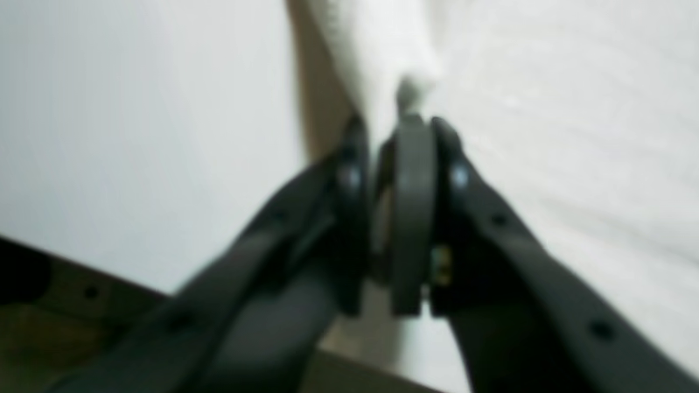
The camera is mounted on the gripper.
Prompt: Tell me the distance from the camera to the spot at column 277, row 52.
Response: Roughly 115 mm.

Prompt: What's the 3D distance the spot at column 609, row 134 to the spot at column 439, row 157?
Response: It comes to 48 mm.

Prompt: The t-shirt near column 652, row 75 — depth?
Response: Around 108 mm.

